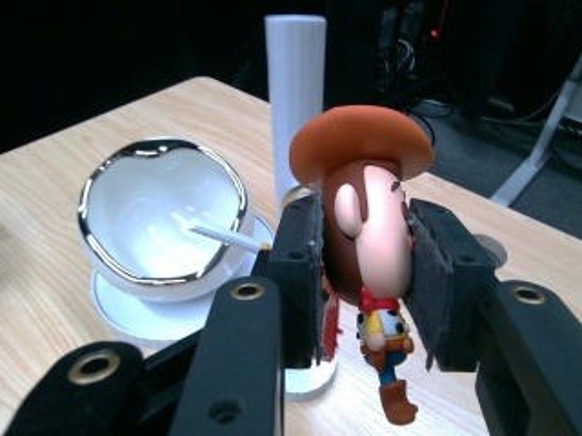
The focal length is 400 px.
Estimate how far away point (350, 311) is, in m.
0.354
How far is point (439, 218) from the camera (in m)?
0.093
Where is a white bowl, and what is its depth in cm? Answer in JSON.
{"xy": [164, 186], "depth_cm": 35.0}
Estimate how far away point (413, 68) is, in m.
1.799
